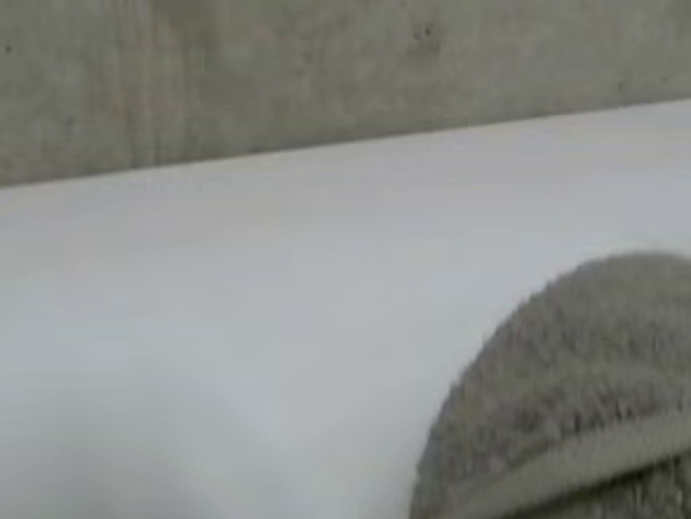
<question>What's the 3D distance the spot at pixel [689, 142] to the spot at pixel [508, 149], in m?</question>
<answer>0.148 metres</answer>
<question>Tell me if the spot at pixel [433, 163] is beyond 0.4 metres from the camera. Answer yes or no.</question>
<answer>yes</answer>
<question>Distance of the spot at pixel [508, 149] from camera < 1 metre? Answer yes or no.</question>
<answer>yes</answer>
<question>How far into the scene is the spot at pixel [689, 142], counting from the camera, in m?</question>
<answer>0.691 metres</answer>
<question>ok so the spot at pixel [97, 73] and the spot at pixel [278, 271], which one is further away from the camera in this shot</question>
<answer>the spot at pixel [97, 73]</answer>
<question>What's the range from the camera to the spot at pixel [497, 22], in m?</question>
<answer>0.702 metres</answer>
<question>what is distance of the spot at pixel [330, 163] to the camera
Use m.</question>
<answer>0.640 metres</answer>
